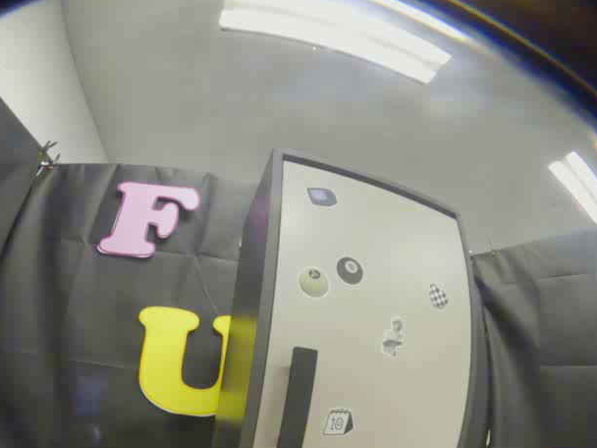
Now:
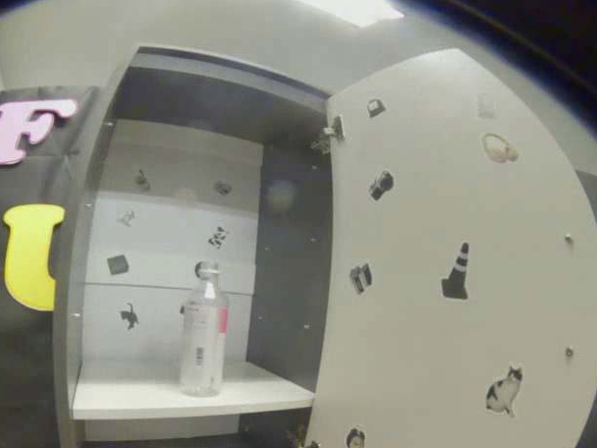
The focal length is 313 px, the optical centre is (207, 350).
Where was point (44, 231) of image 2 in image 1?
[179, 337]
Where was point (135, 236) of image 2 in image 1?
hidden
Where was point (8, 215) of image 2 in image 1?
[143, 314]
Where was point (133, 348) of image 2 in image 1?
out of view
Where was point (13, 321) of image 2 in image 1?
[147, 420]
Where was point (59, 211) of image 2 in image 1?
[193, 318]
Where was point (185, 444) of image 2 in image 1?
out of view
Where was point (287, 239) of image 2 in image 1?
hidden
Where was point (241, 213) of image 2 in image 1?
hidden
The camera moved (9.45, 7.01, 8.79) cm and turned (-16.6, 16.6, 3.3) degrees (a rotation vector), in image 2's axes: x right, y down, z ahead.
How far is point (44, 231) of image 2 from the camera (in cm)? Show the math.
In image 1: (179, 337)
Lens distortion: too large to triangulate
Estimated depth ≈ 66.4 cm
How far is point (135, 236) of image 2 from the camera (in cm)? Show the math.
In image 1: hidden, so can't triangulate
Estimated depth ≈ 59.9 cm
